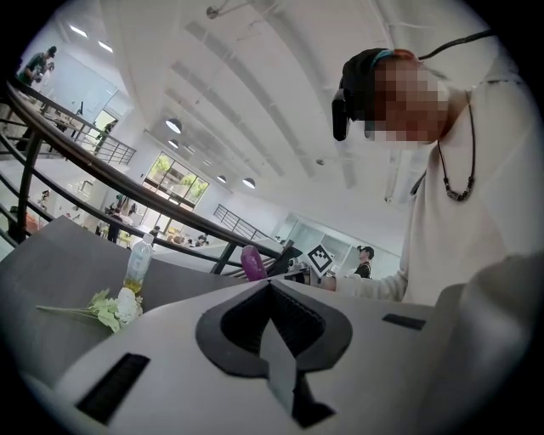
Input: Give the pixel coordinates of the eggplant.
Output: x=252, y=262
